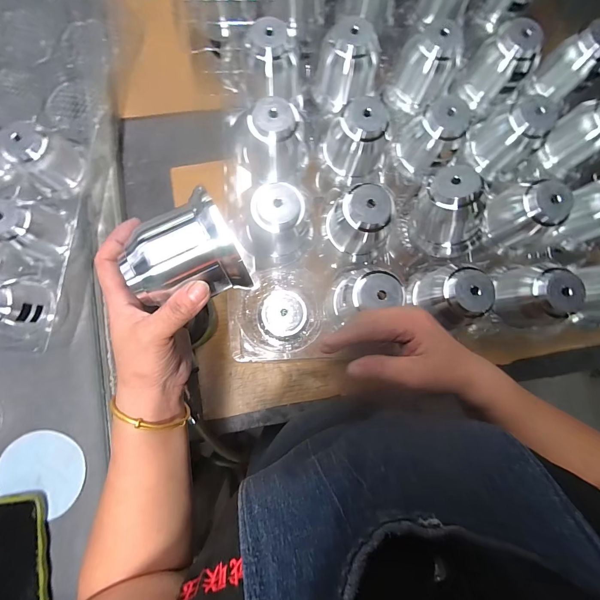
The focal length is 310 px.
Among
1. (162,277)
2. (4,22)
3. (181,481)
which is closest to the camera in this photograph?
(162,277)

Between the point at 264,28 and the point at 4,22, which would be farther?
the point at 4,22

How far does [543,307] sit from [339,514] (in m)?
0.331

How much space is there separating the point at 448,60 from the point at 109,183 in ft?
1.688

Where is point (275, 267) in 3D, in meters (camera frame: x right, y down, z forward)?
(-0.033, -0.043, 0.408)

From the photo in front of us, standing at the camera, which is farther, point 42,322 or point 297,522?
point 42,322

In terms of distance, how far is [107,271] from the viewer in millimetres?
237

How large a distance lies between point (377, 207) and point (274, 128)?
0.493 feet

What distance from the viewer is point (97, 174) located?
1.582 ft

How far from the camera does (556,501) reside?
0.551 feet

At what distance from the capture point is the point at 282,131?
361 mm

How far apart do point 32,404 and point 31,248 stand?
0.223 m

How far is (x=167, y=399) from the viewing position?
0.251 metres

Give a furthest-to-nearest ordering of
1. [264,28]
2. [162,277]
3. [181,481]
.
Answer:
[264,28] > [181,481] > [162,277]

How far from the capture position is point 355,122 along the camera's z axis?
36.3 centimetres

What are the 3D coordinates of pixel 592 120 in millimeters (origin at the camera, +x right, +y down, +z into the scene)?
(380, -234, 400)

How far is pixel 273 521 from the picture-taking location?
18.2cm

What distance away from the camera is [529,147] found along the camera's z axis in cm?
39.6

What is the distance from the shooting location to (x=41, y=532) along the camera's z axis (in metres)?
0.416

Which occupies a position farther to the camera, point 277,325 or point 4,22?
point 4,22

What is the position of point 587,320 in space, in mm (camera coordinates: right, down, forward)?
(402, 29, 430)

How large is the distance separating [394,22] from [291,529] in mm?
659

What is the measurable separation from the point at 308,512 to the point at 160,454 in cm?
14.2
